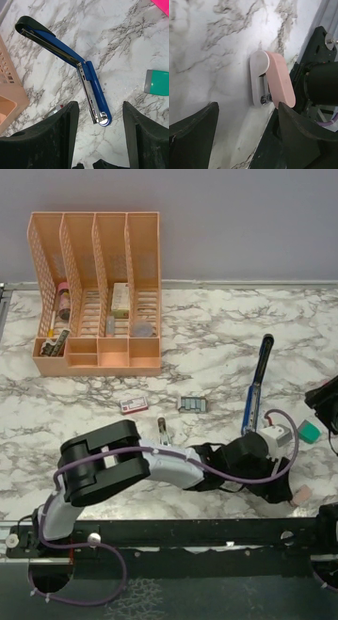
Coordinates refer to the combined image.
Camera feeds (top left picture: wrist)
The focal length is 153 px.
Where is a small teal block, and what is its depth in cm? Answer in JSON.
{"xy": [161, 83], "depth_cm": 25.9}
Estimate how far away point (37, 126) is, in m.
0.086
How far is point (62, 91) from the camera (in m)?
0.410
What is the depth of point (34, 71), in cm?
46.7
